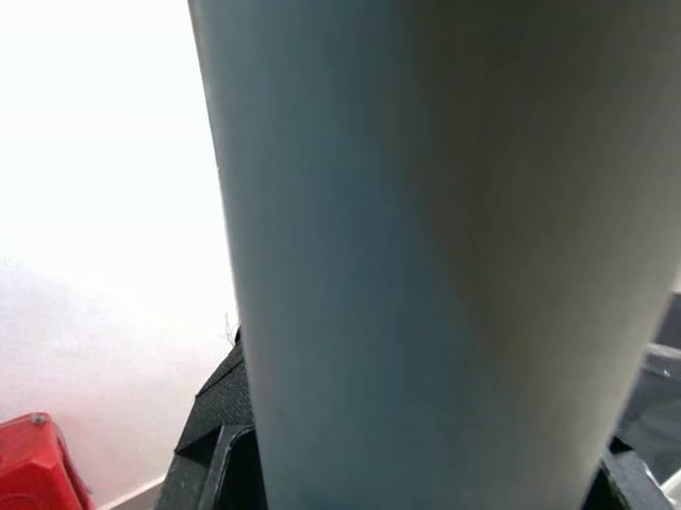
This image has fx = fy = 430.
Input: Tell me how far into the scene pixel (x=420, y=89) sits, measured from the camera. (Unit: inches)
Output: 1.5
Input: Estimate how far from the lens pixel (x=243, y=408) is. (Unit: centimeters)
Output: 6.8
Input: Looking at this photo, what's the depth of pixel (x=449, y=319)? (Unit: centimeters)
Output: 4.6
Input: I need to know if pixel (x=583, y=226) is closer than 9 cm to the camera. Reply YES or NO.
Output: YES.
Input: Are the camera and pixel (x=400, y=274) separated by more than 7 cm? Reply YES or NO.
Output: NO.
